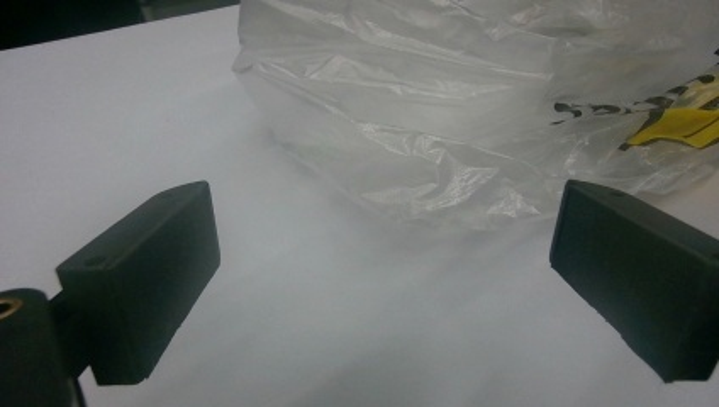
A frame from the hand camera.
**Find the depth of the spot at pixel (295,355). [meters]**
0.133 m.

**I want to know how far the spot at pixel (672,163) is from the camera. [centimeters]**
16.2 cm.

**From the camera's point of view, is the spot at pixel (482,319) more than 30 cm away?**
No.

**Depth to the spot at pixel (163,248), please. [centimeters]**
7.2 cm.

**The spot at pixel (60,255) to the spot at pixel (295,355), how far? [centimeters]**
12.2 cm.

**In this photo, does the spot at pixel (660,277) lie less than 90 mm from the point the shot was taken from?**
Yes.

